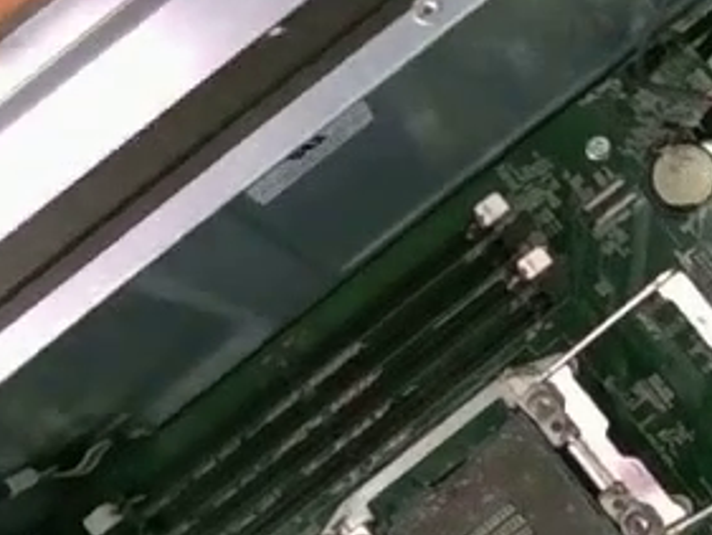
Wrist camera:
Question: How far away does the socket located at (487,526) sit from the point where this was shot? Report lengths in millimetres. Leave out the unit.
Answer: 298

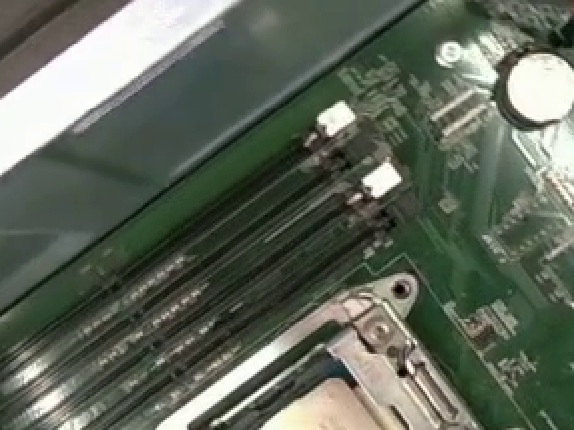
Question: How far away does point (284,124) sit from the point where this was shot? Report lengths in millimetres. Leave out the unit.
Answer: 228

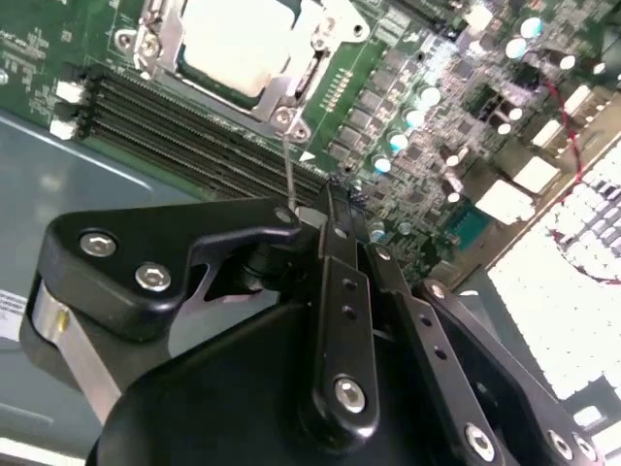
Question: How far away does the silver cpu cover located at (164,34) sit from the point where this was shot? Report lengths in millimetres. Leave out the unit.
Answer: 172

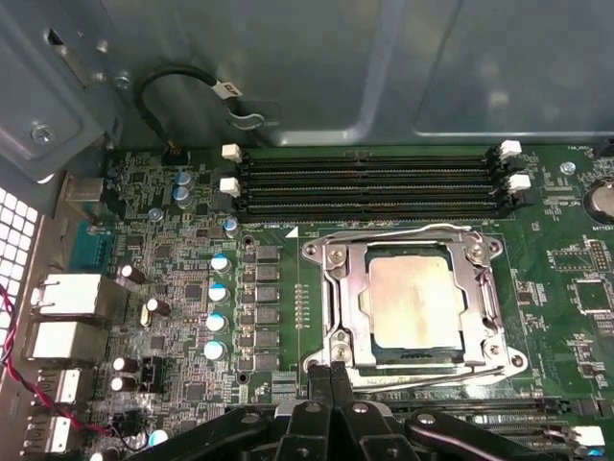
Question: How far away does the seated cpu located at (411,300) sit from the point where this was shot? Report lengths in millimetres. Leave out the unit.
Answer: 177

